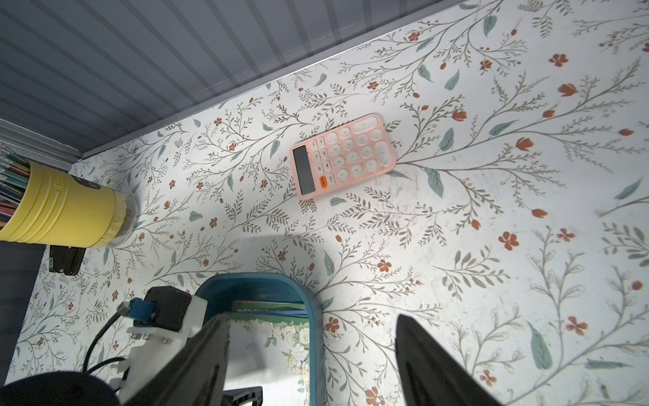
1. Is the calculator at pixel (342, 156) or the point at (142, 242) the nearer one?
the calculator at pixel (342, 156)
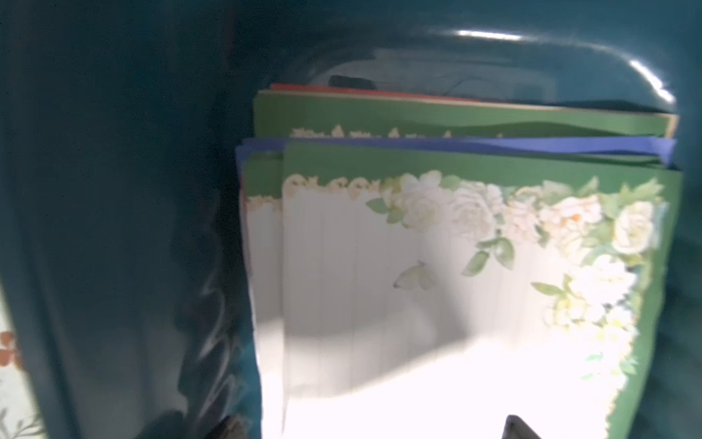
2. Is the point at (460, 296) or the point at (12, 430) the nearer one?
the point at (460, 296)
